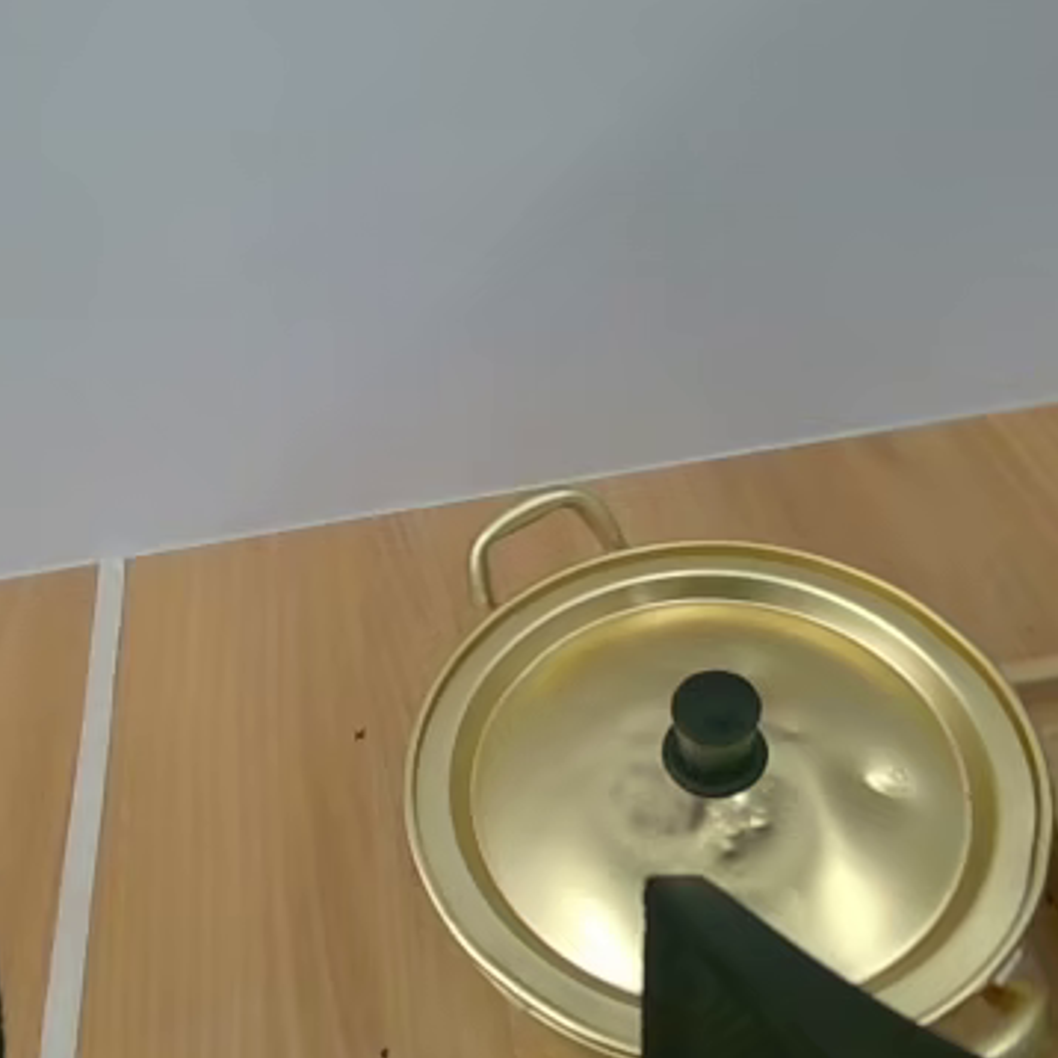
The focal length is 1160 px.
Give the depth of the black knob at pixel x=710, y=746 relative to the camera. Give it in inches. 11.4 in
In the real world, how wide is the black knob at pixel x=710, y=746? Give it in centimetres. 2.3 cm
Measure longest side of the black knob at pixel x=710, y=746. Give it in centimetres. 3.4 cm
